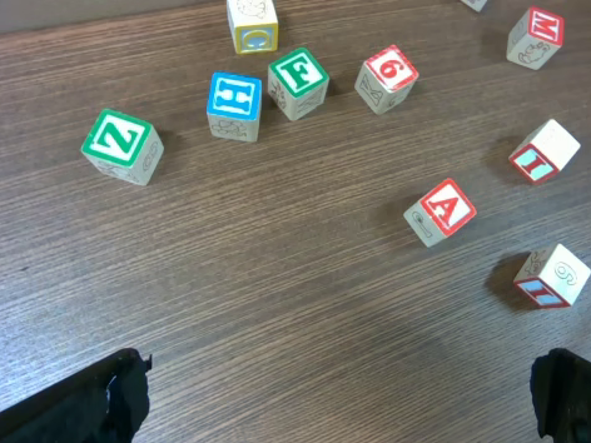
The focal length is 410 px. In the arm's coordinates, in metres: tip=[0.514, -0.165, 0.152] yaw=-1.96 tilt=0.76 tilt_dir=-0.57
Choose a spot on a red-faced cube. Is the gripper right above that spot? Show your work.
Red-faced cube: at (387, 75)
Where the gripper would land: (299, 355)
Gap right in the image ~ 0.048 m
Gap up in the image ~ 0.180 m
Image right, in the arm's axes = (cos(yaw), sin(yaw)) = (cos(-1.96), sin(-1.96)) = (-0.379, -0.925)
Image up, in the arm's axes = (-sin(yaw), cos(yaw)) = (0.925, -0.379)
Move = gap right * image right + gap up * image up = 0.048 * (-0.379, -0.925) + 0.180 * (0.925, -0.379) = (0.148, -0.113) m
New position = tip + move = (0.514, -0.165) + (0.148, -0.113) = (0.662, -0.278) m
Length of the move = sqrt(0.148**2 + (-0.113)**2) = 0.186 m
Lined up (within 0.02 m)? 0.186 >= 0.02, so no
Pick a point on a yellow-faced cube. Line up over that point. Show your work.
Yellow-faced cube: at (262, 38)
Where the gripper would land: (299, 355)
Gap right in the image ~ -0.037 m
Gap up in the image ~ 0.208 m
Image right, in the arm's axes = (cos(yaw), sin(yaw)) = (cos(-1.96), sin(-1.96)) = (-0.379, -0.925)
Image up, in the arm's axes = (-sin(yaw), cos(yaw)) = (0.925, -0.379)
Move = gap right * image right + gap up * image up = -0.037 * (-0.379, -0.925) + 0.208 * (0.925, -0.379) = (0.206, -0.045) m
New position = tip + move = (0.514, -0.165) + (0.206, -0.045) = (0.720, -0.210) m
Length of the move = sqrt(0.206**2 + (-0.045)**2) = 0.211 m
Lined up already (within 0.02 m)? 0.211 >= 0.02, so no
